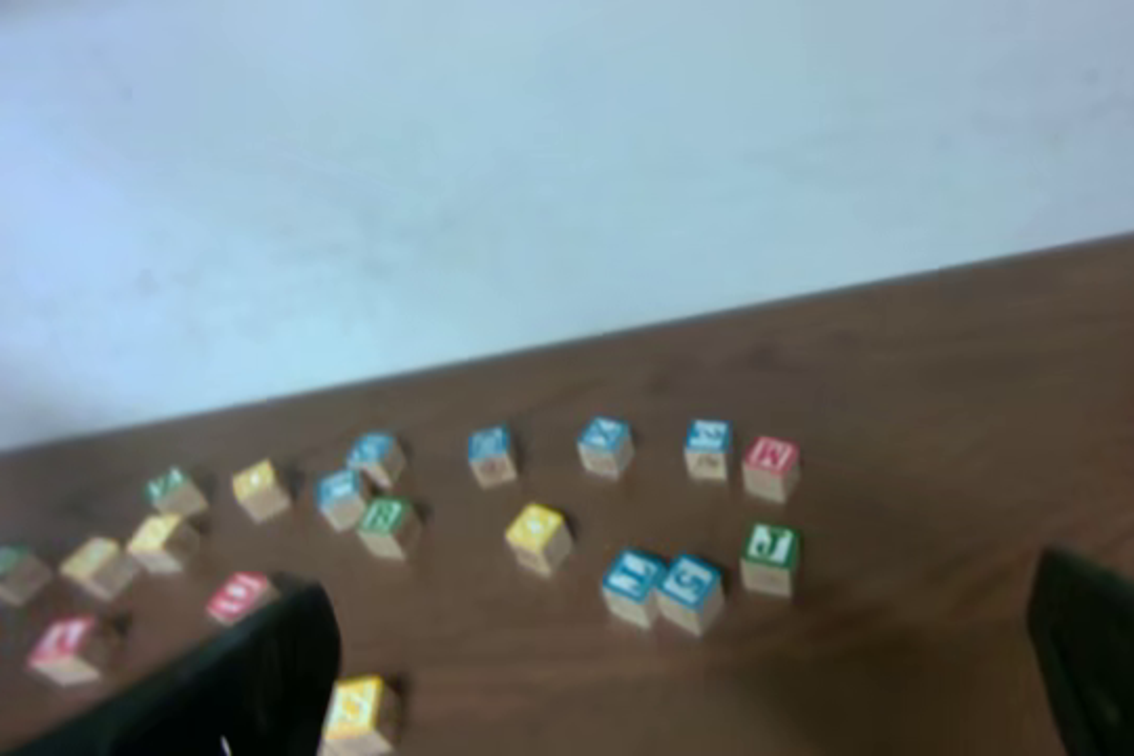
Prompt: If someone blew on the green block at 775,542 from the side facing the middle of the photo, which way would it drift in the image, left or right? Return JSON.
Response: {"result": "right"}

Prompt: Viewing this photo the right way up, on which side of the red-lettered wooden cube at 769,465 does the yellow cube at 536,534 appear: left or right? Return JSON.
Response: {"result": "left"}

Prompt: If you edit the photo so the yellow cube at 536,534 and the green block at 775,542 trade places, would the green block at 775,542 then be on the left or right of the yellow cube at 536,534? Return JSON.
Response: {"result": "left"}

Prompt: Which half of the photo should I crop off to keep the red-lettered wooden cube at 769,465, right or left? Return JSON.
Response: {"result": "left"}

